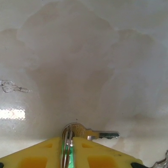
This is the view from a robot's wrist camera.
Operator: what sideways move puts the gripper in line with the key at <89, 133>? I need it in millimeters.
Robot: right 13 mm
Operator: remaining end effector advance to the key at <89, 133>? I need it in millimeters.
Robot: ~9 mm
